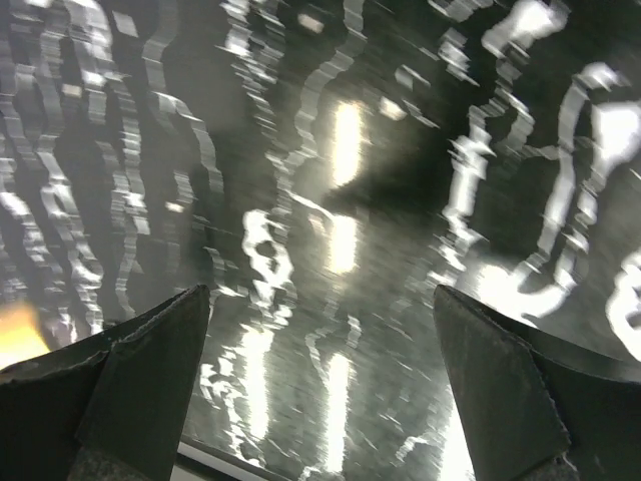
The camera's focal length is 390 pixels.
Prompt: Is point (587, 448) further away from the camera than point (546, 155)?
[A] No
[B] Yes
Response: A

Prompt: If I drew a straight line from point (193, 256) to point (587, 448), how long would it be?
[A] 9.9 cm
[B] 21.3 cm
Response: B

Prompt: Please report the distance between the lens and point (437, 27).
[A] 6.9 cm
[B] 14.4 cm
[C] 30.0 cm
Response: B

